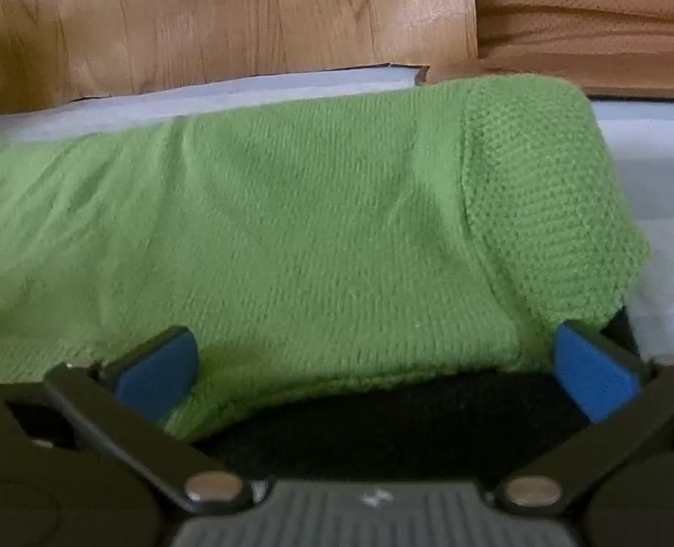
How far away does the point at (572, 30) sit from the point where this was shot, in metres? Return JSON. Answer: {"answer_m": 0.411}
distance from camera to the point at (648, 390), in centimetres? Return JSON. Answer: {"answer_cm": 7.5}
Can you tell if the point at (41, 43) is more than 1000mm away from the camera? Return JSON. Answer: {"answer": false}
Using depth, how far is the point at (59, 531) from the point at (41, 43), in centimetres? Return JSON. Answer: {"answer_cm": 63.4}
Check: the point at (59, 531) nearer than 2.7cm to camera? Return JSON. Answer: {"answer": false}
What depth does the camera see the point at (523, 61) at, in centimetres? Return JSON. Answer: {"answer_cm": 40.2}
